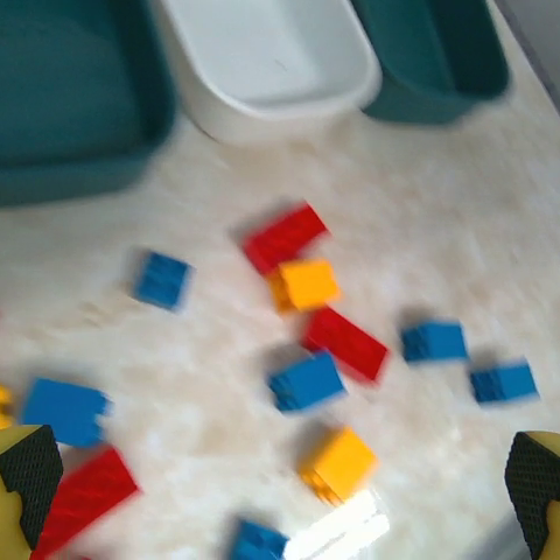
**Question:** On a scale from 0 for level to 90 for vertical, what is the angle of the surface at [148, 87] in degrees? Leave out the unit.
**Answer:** 82

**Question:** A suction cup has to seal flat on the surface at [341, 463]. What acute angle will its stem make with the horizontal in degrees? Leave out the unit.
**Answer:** 89

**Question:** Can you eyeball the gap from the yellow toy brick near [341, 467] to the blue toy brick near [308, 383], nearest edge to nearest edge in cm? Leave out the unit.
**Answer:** 2.1

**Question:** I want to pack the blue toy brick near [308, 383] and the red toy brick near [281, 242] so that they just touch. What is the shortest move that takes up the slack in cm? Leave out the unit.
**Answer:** 6.9

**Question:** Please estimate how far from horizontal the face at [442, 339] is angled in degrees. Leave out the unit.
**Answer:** 0

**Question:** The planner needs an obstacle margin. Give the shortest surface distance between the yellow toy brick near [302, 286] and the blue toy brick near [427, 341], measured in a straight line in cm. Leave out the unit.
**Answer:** 7.3

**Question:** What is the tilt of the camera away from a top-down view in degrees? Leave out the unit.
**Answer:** 28

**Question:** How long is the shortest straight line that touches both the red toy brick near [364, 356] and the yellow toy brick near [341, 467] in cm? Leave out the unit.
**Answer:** 4.0

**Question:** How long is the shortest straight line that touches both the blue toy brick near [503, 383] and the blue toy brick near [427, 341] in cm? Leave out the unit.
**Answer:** 2.9

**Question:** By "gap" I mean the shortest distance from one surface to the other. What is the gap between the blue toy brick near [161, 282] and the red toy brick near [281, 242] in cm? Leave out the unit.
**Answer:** 4.7

